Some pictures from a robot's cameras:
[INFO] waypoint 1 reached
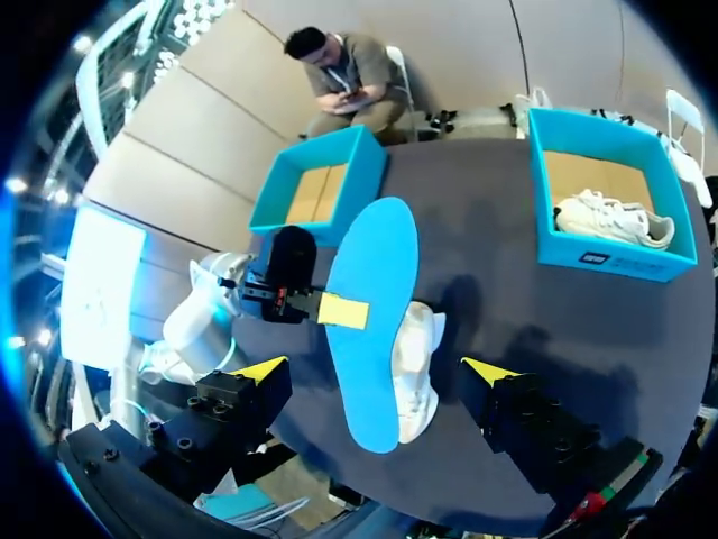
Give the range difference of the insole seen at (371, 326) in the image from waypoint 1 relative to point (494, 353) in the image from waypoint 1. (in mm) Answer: around -202 mm
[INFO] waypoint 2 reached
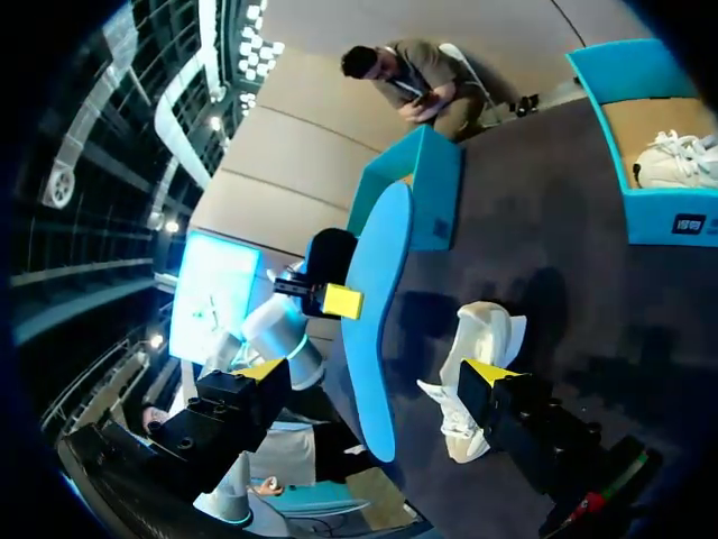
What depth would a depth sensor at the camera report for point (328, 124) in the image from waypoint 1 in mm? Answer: around 1173 mm
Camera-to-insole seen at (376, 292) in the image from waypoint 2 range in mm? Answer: around 173 mm
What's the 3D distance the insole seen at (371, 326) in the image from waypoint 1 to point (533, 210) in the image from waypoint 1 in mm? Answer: around 446 mm
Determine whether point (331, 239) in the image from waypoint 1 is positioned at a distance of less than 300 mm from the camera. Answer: no
